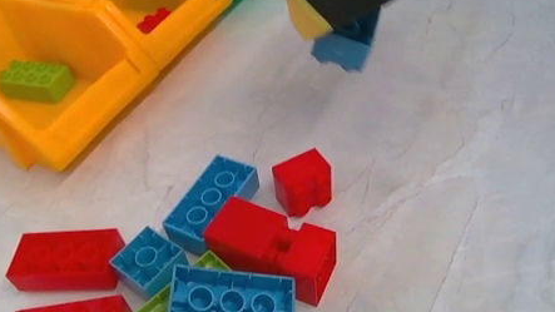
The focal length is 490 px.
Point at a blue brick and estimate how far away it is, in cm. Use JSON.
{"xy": [227, 177], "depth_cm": 32.2}
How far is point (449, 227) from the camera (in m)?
0.29
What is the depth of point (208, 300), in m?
0.26
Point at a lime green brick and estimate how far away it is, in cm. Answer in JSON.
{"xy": [33, 80], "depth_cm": 43.7}
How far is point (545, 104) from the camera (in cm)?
35.0
